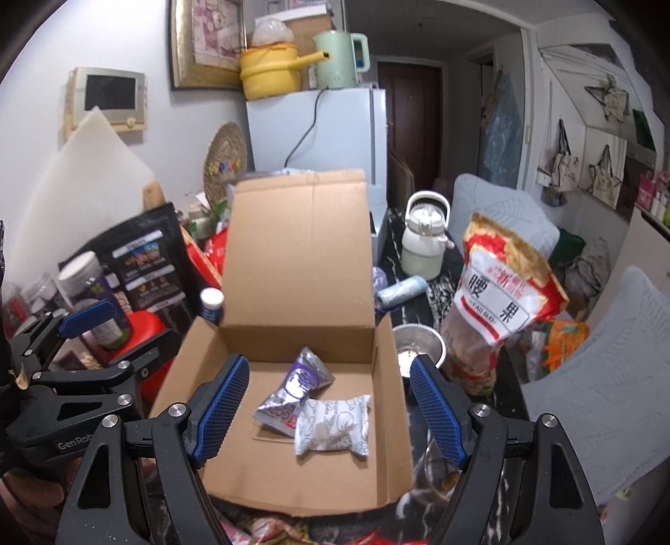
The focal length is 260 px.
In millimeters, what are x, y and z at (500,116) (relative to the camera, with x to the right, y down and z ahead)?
(1291, -1285, 1310)

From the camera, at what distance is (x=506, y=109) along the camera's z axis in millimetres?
1241

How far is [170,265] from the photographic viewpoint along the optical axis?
32.7cm

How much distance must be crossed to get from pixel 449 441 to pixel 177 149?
2.666 ft

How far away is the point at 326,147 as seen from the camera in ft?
2.76

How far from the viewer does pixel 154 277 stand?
322 mm

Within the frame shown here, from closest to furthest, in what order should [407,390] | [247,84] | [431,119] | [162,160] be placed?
1. [407,390]
2. [162,160]
3. [247,84]
4. [431,119]

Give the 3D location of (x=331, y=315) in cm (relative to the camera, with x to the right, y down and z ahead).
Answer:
(0.1, 4.1, 35.8)

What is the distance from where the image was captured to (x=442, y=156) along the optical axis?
3.04 metres

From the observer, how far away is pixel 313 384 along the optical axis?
0.34 metres

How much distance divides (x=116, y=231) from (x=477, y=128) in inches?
125.05

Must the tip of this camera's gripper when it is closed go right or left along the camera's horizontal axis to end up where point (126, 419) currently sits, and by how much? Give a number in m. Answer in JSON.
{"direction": "left", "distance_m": 0.086}

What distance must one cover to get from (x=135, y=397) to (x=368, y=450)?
0.966 feet

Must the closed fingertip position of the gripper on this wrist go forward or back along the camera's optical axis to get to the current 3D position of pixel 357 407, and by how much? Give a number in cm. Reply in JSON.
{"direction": "forward", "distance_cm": 17.1}

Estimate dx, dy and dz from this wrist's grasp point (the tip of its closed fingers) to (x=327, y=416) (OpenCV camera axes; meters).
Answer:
(-0.004, 0.122, 0.158)

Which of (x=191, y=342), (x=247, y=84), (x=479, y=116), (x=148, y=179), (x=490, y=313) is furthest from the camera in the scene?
(x=479, y=116)

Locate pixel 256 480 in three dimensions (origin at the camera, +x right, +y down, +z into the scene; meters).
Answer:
(-0.095, 0.252, 0.255)

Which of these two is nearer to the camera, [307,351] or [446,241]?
[307,351]

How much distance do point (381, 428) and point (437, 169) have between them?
3838 mm

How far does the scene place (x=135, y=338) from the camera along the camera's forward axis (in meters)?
0.26

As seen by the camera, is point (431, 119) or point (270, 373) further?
point (431, 119)

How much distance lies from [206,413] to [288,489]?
0.27m

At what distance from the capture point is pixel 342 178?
0.40 metres

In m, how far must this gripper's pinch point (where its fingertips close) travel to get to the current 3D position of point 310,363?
0.25

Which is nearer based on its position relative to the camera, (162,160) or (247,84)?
(162,160)

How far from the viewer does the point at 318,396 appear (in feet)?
1.17

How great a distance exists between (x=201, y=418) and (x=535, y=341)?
149.6 cm
